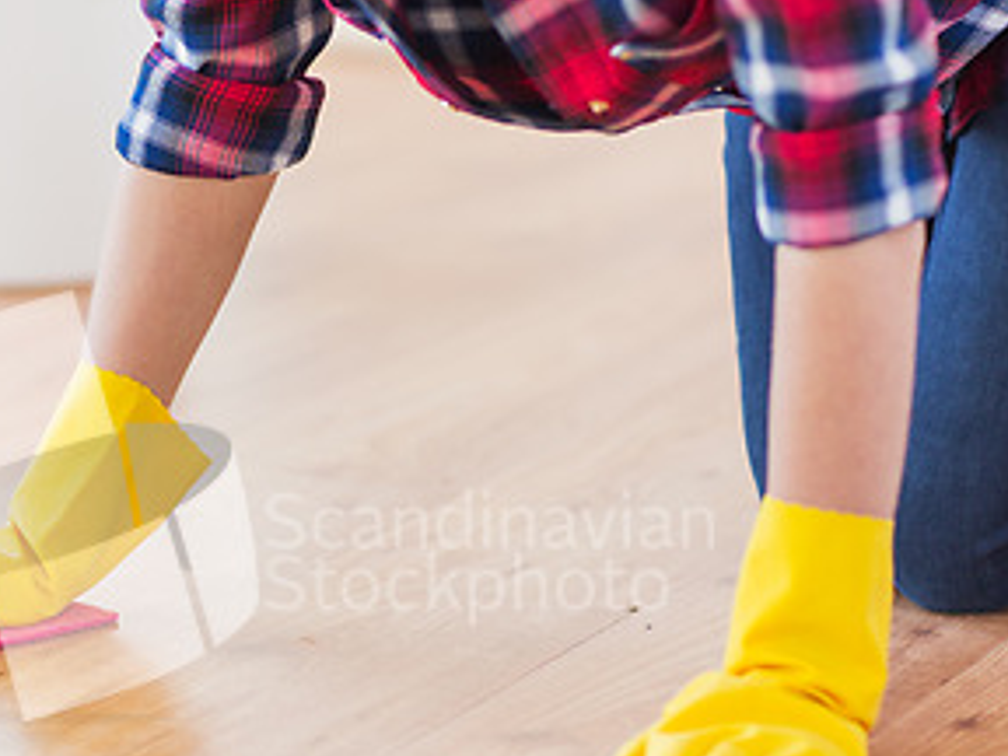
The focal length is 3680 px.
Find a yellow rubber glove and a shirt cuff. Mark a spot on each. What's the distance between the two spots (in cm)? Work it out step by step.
Yellow rubber glove: pixel (43, 530), depth ≈ 193.0 cm
Shirt cuff: pixel (215, 120), depth ≈ 187.7 cm
Offset across the image ≈ 22.8 cm
Depth offset = 193.0 − 187.7 = 5.3 cm
Total distance = √(offset across the image² + depth offset²) = √(22.8² + 5.3²) = 23.4 cm
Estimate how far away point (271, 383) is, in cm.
241.2
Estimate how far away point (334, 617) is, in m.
1.96
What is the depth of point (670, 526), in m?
2.09
